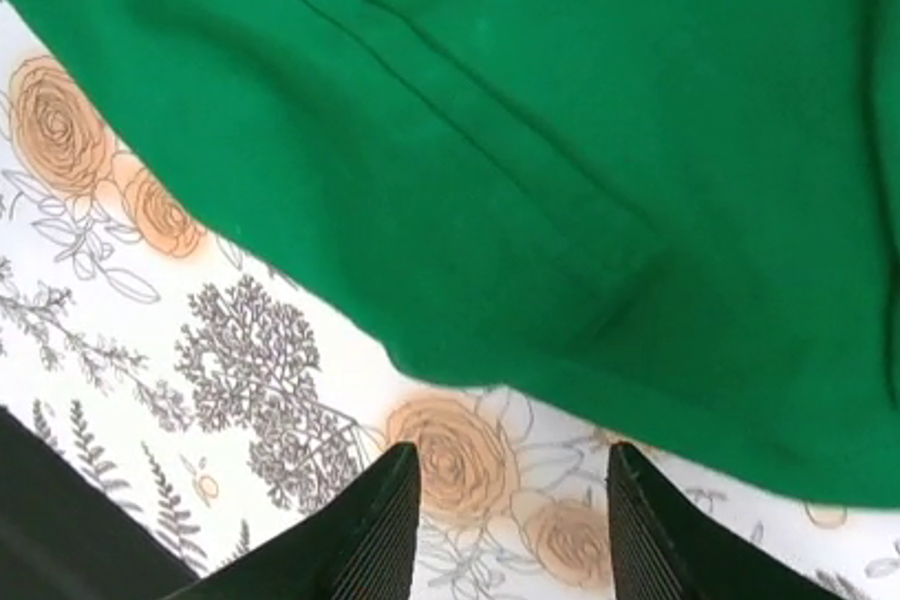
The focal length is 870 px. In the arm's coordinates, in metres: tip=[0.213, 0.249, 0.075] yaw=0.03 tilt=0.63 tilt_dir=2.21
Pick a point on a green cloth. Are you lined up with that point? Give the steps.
Green cloth: at (775, 140)
Going straight down, the gripper lands at: (614, 347)
Gap right in the picture ≈ 0.031 m
Gap up in the picture ≈ 0.048 m
Picture right, in the arm's axes = (cos(yaw), sin(yaw)) = (cos(0.03), sin(0.03)) = (1.000, 0.030)
Picture up, in the arm's axes = (-sin(yaw), cos(yaw)) = (-0.030, 1.000)
Move = gap right × picture right + gap up × picture up = 0.031 × (1.000, 0.030) + 0.048 × (-0.030, 1.000) = (0.030, 0.049) m
New position = tip + move = (0.213, 0.249) + (0.030, 0.049) = (0.243, 0.298) m
Distance to move = √(0.030² + 0.049²) = 0.057 m
Lined up (within 0.02 m)? 0.057 ≥ 0.02, so no
